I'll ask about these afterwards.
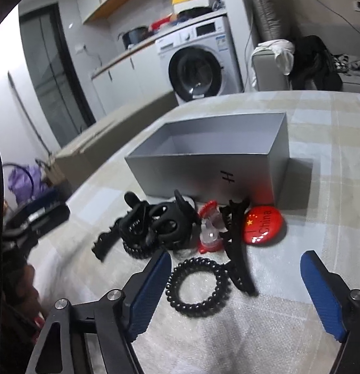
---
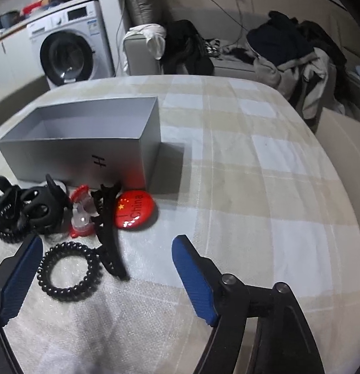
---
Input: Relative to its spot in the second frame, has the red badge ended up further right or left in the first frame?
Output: right
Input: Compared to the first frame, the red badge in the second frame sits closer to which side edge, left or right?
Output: left
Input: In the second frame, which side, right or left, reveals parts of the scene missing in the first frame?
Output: right
